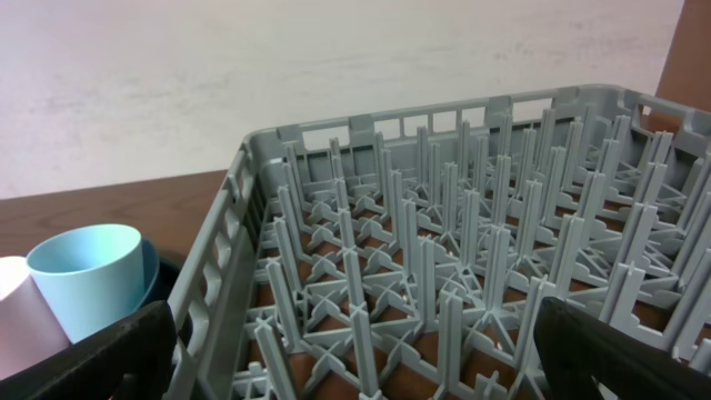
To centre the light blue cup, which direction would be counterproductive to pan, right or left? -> right
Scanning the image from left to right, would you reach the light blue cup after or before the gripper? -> before
